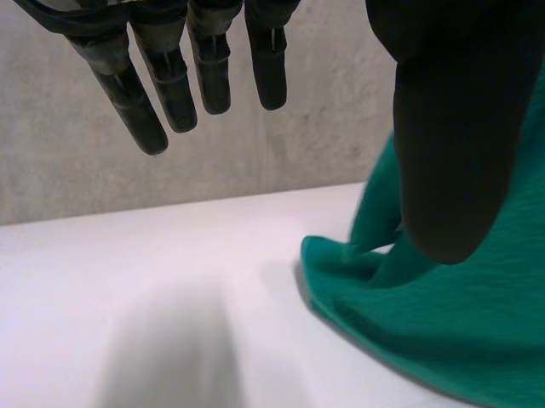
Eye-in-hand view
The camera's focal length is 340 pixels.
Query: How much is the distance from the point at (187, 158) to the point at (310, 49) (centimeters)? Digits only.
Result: 32.4
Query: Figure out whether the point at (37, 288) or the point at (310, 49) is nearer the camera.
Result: point at (37, 288)
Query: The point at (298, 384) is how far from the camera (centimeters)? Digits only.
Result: 21.8
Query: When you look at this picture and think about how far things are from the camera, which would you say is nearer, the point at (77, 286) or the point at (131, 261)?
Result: point at (77, 286)
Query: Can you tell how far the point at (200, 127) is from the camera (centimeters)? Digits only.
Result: 64.7
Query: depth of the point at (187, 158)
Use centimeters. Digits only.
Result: 65.8
